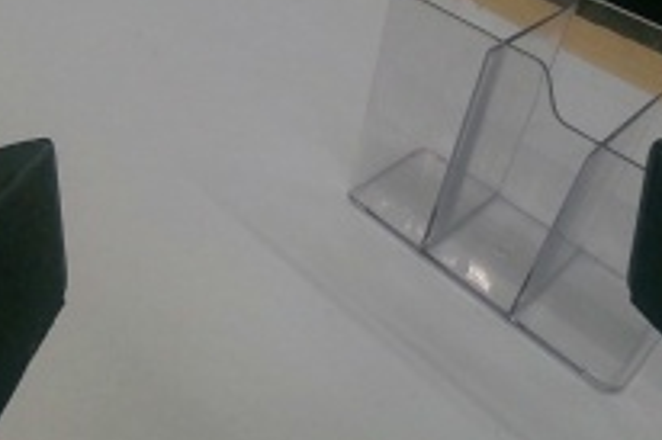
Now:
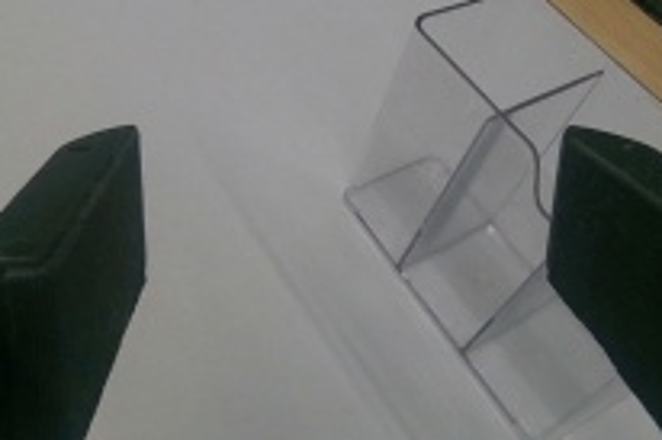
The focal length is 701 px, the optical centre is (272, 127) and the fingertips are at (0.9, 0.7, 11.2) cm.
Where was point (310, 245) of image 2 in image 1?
[328, 247]
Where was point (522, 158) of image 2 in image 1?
[532, 74]
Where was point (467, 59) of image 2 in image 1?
[455, 3]
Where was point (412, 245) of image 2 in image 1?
[430, 228]
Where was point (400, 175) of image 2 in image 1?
[398, 169]
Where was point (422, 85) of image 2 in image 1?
[412, 45]
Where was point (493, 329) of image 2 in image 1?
[531, 287]
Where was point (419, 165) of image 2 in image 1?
[414, 158]
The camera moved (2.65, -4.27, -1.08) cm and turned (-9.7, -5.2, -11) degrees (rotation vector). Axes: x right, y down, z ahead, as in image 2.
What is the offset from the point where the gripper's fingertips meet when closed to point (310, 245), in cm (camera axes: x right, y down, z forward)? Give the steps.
In image 1: (328, 247)
Lens distortion: small
With the camera's turn undone = (328, 247) rotated by (9.7, 5.2, 11) degrees = (378, 143)
Parallax in y = 143 - 245 = -102 px
Pixels from centre = 143 - 127 = 16 px
Depth = (focal length * move down - pixels from centre * move ahead) / parallax = (701 * (-4.27) - 16 * (-1.08)) / (-102) = (-2993.27 - (-17.28)) / (-102) = -2975.99 / (-102) = 29.2 cm
Right of the camera = (x - centre x) * depth / focal length = (310 - 272) * 29.2 / 701 = 1.6 cm
Down from the camera = (y - centre y) * depth / focal length = (245 - 127) * 29.2 / 701 = 4.9 cm
From the fingertips = (right, down, depth) - fingertips = (1.6, 4.9, 29.2) - (0.9, 0.7, 11.2) = (0.7, 4.2, 18.0) cm
Is that point where the fingertips would close? no
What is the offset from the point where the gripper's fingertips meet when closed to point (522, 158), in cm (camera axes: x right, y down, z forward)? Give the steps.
In image 1: (532, 74)
Lens distortion: small
With the camera's turn undone = (532, 74) rotated by (9.7, 5.2, 11) degrees = (631, 9)
Parallax in y = 9 - 158 = -149 px
Pixels from centre = 9 - 127 = -118 px
Depth = (focal length * move down - pixels from centre * move ahead) / parallax = (701 * (-4.27) - (-118) * (-1.08)) / (-149) = (-2993.27 - 127.44) / (-149) = -3120.71 / (-149) = 20.9 cm
Right of the camera = (x - centre x) * depth / focal length = (522 - 272) * 20.9 / 701 = 7.5 cm
Down from the camera = (y - centre y) * depth / focal length = (158 - 127) * 20.9 / 701 = 0.9 cm
From the fingertips = (right, down, depth) - fingertips = (7.5, 0.9, 20.9) - (0.9, 0.7, 11.2) = (6.6, 0.2, 9.7) cm
Is that point where the fingertips would close? no
